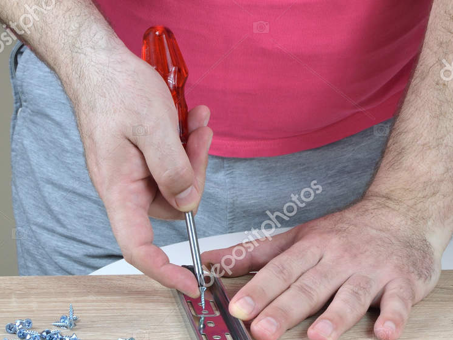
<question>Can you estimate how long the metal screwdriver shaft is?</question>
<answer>Approx. 186 millimetres.</answer>
